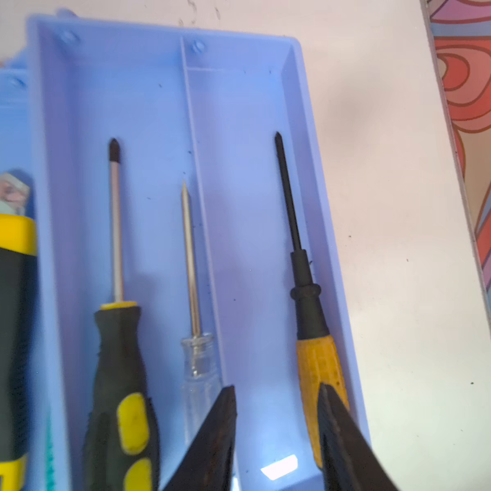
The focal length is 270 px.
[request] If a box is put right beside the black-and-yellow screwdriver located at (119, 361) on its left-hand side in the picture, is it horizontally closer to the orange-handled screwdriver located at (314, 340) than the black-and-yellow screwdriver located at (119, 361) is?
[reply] no
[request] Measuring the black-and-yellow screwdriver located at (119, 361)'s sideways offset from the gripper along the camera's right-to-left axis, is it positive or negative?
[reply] positive
